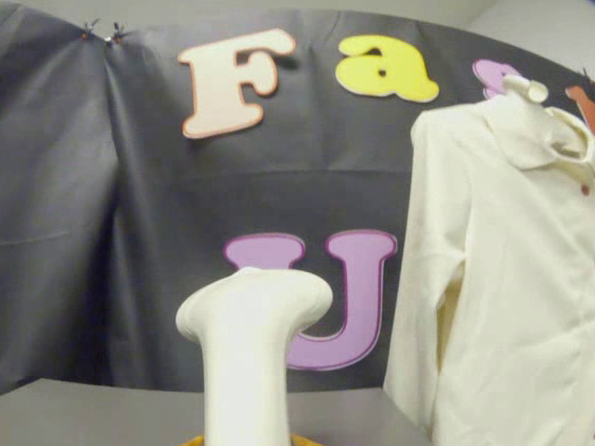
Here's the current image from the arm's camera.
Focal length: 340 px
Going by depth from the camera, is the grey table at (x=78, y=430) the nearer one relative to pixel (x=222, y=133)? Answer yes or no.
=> yes
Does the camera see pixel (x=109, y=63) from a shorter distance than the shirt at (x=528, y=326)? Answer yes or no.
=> no
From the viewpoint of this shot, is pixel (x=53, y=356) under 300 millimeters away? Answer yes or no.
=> no
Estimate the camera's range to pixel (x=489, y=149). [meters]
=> The depth is 0.334 meters.
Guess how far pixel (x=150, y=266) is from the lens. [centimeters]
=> It's 62.3 centimeters away.
